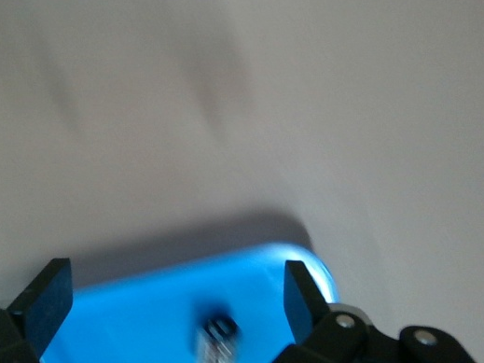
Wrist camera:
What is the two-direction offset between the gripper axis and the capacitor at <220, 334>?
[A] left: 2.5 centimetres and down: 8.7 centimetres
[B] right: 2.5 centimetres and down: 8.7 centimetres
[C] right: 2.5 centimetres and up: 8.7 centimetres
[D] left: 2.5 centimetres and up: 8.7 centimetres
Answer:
B
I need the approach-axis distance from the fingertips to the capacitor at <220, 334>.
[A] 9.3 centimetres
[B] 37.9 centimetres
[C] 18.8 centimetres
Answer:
A
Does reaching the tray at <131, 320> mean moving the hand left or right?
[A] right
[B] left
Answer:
B
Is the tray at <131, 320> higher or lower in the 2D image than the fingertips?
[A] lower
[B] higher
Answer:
A
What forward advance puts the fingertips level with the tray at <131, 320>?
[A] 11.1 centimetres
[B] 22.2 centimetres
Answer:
A
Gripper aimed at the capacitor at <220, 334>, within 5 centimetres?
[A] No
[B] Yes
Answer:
A
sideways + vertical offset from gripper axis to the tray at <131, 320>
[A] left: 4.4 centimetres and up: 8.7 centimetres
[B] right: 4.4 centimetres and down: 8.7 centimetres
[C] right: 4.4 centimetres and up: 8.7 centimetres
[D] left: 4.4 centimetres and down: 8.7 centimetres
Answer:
D
